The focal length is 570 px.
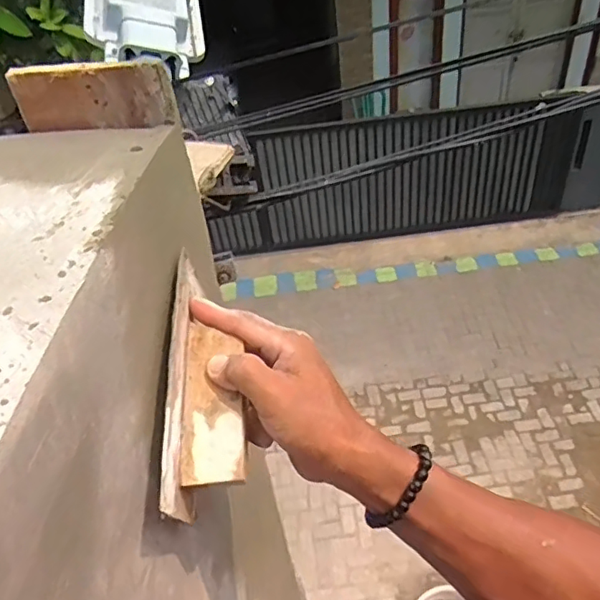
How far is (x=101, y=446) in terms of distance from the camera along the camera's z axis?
0.963ft

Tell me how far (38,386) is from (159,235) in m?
0.151

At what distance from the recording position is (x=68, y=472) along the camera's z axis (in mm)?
260

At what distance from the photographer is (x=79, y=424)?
0.876ft

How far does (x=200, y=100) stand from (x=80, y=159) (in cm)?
51.6

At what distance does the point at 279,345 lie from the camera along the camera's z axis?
374 mm

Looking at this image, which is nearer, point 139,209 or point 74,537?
point 74,537

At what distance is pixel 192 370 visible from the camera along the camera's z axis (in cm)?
38.0

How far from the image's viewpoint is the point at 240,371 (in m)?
0.351

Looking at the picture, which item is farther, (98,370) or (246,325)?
(246,325)

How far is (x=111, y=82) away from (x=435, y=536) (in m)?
0.350

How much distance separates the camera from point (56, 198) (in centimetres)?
31.8

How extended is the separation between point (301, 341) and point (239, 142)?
0.530m

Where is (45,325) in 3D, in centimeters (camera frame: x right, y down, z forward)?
(-10.8, 1.1, 24.7)

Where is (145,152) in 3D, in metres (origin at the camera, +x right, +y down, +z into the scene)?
(-0.094, -0.090, 0.349)

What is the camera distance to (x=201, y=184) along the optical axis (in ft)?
1.491

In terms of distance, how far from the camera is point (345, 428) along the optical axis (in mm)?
354

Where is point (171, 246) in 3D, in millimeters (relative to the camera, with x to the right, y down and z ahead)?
(-85, -35, 383)

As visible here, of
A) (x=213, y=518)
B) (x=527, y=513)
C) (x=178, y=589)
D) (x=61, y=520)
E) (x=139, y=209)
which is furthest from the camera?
(x=213, y=518)

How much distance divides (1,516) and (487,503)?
278 mm

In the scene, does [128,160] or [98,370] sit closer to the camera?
[98,370]

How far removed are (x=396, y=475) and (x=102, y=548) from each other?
171 millimetres

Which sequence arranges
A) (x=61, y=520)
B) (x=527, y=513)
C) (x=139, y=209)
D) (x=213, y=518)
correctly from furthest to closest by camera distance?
(x=213, y=518), (x=527, y=513), (x=139, y=209), (x=61, y=520)
